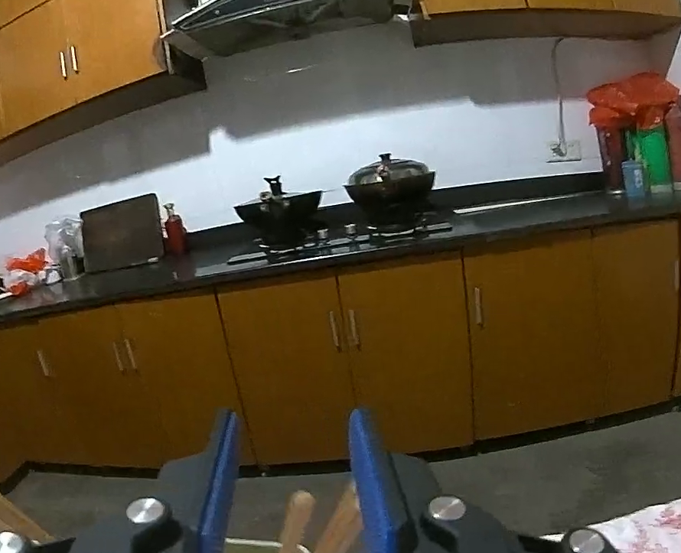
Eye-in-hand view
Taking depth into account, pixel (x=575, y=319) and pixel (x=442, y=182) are 0.79 metres apart.
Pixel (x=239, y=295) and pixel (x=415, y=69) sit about 1.16 metres from each other.
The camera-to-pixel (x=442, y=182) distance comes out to 1.87 metres.
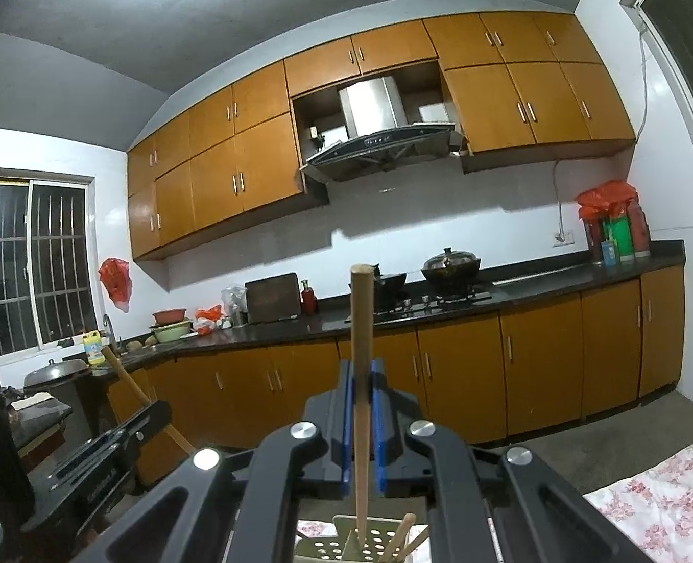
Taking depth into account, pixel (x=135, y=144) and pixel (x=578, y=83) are 3.34 metres apart.
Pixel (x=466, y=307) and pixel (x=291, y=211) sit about 1.26 metres from each other.
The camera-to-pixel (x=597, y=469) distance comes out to 0.83 metres.
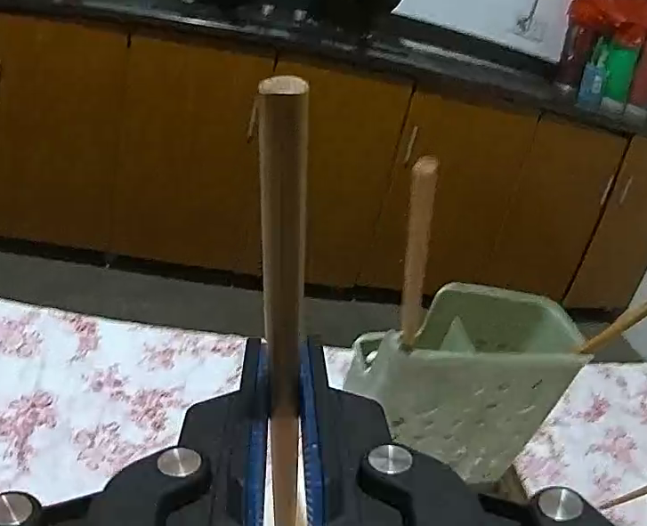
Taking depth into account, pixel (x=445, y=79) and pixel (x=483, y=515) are 1.49 metres apart.
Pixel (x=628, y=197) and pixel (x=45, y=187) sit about 1.89 metres from each other.
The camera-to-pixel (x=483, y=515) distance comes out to 0.07 metres.
